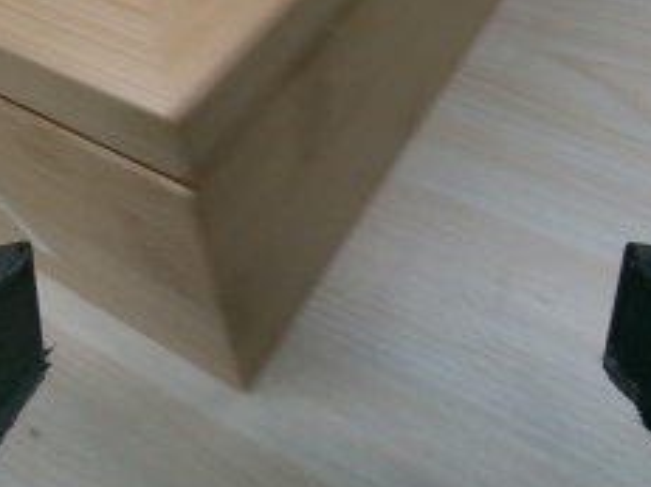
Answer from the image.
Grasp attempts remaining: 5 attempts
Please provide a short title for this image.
Wooden Corner Between Gripper Fingers

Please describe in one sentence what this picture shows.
The corner of a light brown wooden box rests on a pale wood-grain surface, with a dark gripper finger visible at each side of the image.

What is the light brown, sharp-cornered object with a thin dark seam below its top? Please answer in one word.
Box

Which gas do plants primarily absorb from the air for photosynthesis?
Carbon dioxide

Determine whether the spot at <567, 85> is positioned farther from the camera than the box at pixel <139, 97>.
Yep

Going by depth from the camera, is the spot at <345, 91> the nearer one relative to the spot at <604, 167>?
Yep

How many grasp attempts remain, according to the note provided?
5 attempts

